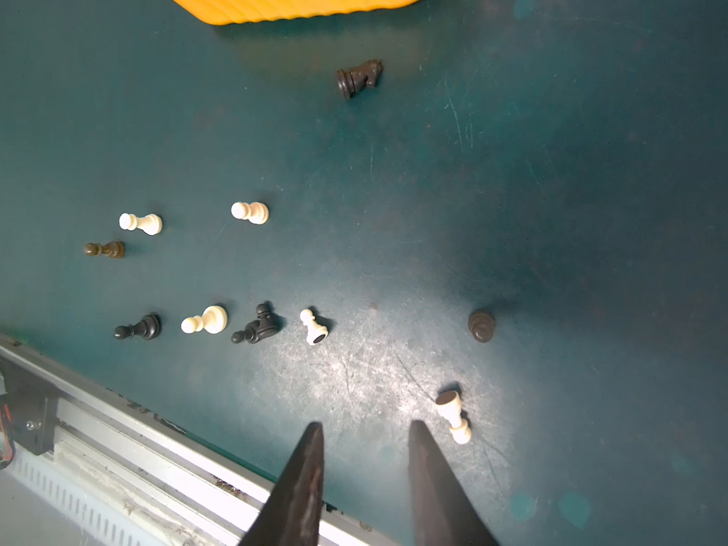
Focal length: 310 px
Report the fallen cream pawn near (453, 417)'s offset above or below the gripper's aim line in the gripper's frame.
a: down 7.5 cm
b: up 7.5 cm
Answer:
a
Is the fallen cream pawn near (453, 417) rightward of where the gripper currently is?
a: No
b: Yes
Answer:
b
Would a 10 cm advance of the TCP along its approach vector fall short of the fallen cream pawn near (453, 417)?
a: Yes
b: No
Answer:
b
